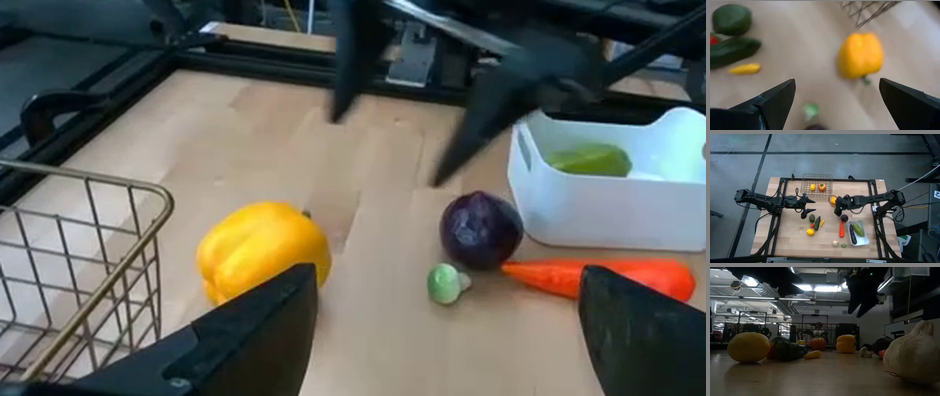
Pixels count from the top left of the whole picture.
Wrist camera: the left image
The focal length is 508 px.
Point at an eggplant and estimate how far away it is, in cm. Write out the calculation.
Pixel: (483, 230)
Edge pixels: (444, 214), (515, 249)
Apparent size = √((515 - 444)² + (249 - 214)²) = 79 px
Physical size ≈ 6.3 cm
Distance from the camera = focal length × physical size / apparent size = 508 × 6.3 / 79 = 40.5 cm
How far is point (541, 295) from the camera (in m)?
0.406
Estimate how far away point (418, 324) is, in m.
0.372
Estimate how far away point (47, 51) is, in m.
2.598
